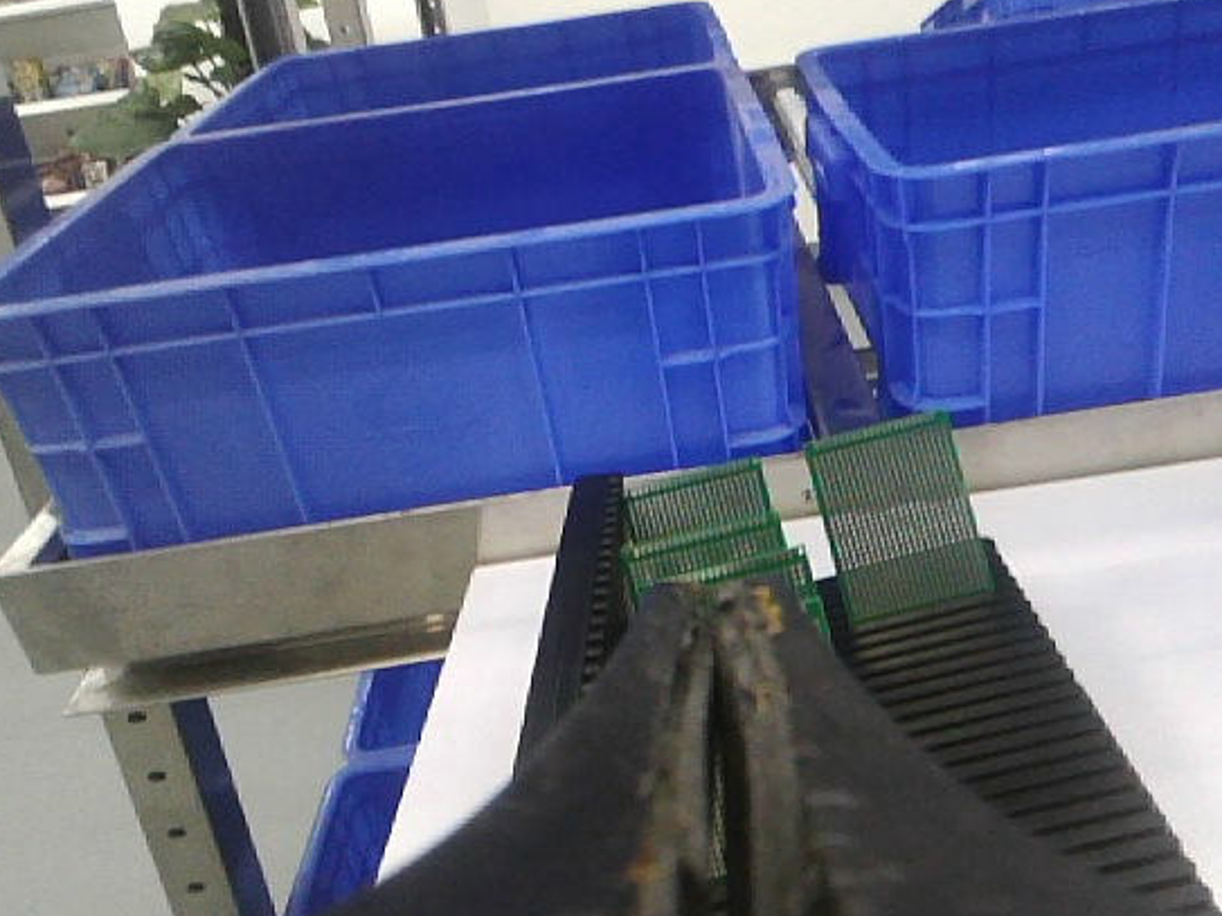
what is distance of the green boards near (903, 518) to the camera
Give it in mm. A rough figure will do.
445

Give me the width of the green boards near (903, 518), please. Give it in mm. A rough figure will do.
58

